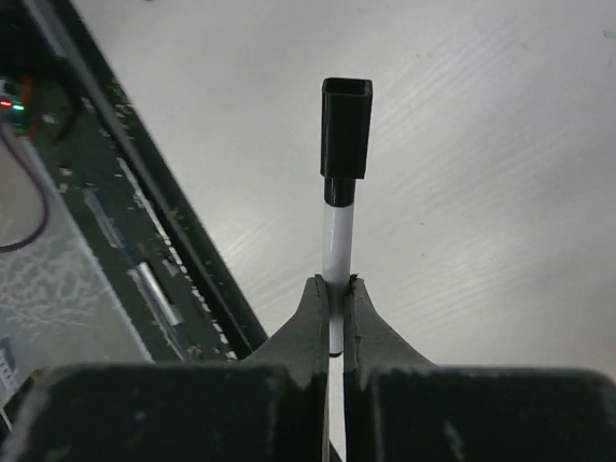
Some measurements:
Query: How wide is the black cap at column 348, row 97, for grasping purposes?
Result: 1.2 centimetres.
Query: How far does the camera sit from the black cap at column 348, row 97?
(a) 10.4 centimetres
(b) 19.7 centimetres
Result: (a)
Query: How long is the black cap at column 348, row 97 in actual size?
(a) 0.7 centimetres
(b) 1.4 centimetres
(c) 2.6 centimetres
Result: (c)
